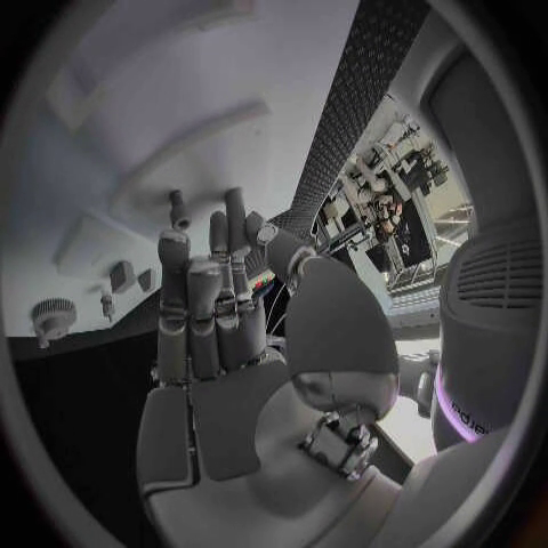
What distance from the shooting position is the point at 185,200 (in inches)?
4.10

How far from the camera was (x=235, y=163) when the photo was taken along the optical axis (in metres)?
0.10

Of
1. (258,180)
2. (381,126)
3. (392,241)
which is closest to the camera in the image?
(258,180)

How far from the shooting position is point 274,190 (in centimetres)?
17.1

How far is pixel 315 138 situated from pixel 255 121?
0.260 ft

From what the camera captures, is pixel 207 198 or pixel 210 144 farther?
pixel 207 198

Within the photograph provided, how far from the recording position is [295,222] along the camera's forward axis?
0.33 meters

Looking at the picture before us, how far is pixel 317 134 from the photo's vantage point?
12.4 centimetres

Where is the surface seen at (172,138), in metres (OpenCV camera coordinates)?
(-0.053, -0.058, 0.060)

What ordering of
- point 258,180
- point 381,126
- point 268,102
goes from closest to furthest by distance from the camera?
point 268,102 → point 258,180 → point 381,126

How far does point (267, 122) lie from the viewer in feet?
0.28

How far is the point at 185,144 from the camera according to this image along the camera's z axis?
0.07 m

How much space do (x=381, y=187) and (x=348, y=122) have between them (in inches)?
91.71

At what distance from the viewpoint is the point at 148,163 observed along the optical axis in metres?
0.06

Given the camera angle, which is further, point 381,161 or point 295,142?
point 381,161

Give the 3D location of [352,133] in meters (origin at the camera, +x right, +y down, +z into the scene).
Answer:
(0.098, -0.133, 0.137)

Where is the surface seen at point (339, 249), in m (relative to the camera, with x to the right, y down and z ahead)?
(0.580, -0.154, 1.193)

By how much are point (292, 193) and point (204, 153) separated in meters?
0.14

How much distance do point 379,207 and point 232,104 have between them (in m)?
2.88

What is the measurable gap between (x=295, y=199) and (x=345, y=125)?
117 mm

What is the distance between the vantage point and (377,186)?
168.6 cm

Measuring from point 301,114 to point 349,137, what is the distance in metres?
0.10

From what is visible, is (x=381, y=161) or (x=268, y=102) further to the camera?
(x=381, y=161)
